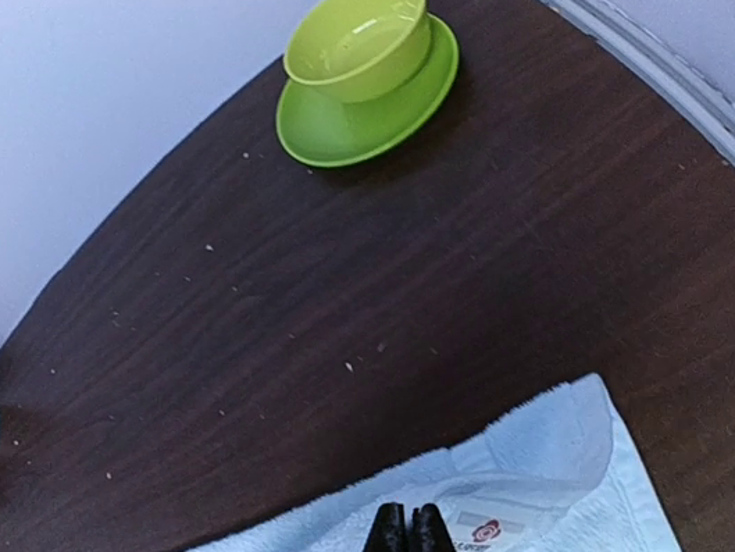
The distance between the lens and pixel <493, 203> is 26.4 cm.
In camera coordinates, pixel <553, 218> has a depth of 24.3 cm.
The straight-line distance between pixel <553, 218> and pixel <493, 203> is 3.7 cm.
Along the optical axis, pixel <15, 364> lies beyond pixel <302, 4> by 13.0 cm.
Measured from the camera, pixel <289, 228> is 33.5 cm away.
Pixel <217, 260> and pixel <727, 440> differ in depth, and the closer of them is pixel <727, 440>.
